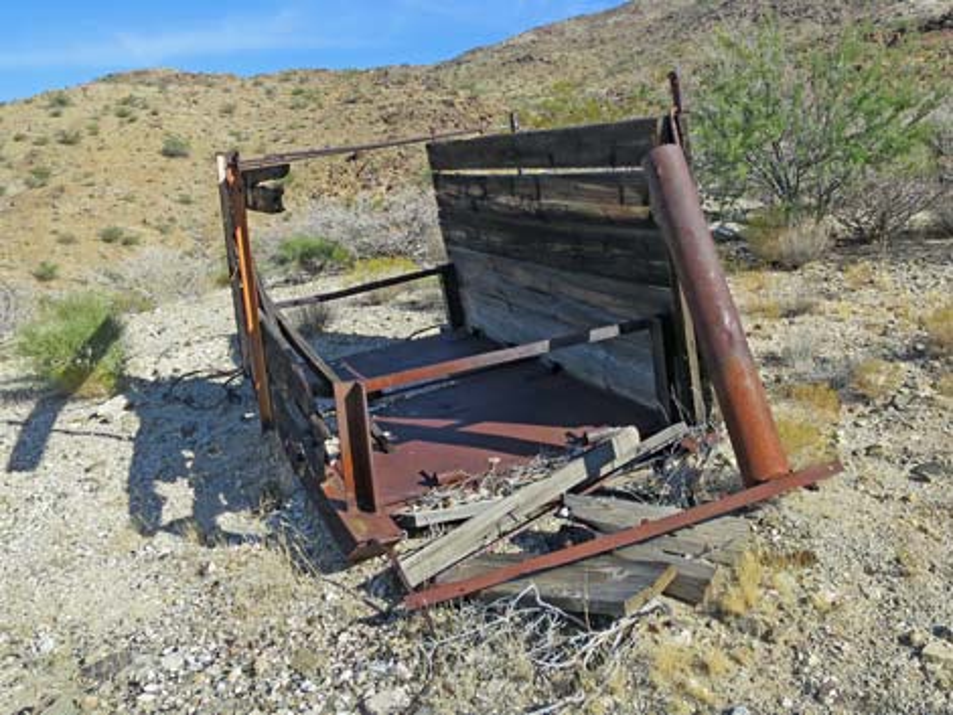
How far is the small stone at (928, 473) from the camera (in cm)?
421.9
